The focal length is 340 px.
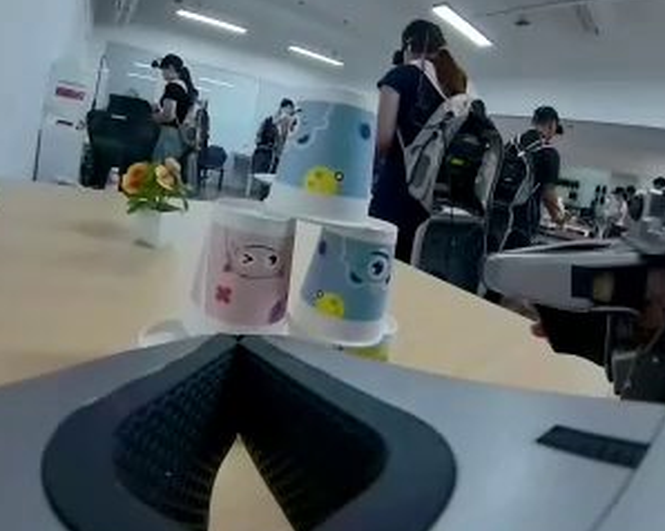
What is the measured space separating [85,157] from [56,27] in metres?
0.912

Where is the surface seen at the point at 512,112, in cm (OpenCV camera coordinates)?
(286.0, -212.9, 476.4)

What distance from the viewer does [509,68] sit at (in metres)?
4.654

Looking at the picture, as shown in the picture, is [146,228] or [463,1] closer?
[146,228]

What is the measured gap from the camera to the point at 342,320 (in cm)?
24.5

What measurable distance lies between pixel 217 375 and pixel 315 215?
4.88 inches

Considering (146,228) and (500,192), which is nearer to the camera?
(146,228)

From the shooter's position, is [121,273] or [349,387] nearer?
[349,387]

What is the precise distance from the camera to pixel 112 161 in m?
1.786

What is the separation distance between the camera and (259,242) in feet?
0.640

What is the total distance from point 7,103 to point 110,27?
428.1cm

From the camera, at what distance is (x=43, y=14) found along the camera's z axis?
88.7cm

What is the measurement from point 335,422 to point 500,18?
6.185 meters

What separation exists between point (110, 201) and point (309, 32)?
5175 mm

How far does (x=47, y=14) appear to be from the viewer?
95.7 centimetres

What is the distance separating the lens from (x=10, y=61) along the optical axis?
0.667 m

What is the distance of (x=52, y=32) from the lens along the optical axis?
45.31 inches

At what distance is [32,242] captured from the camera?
1.264 feet

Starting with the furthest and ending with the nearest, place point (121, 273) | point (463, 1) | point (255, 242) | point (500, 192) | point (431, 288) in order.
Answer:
point (463, 1) → point (500, 192) → point (431, 288) → point (121, 273) → point (255, 242)

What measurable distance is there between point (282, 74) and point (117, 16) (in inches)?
108.31

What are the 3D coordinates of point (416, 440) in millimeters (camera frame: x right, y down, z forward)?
(17, 34, 68)

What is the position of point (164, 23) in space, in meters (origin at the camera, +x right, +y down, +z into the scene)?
(-2.330, -3.476, 3.601)

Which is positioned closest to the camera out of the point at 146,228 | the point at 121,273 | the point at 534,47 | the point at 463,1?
the point at 121,273
